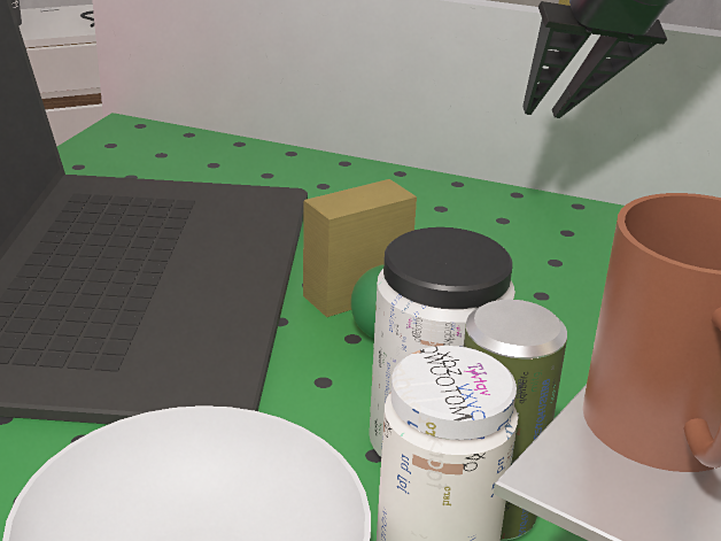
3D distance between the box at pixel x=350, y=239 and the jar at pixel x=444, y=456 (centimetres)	30.3
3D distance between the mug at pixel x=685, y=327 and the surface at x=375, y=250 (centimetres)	39.2
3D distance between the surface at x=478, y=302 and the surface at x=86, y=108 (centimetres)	178.8
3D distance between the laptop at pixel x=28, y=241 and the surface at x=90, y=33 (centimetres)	147.2
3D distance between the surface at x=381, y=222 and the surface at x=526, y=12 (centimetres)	28.1
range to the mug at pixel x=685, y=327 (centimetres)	40.2
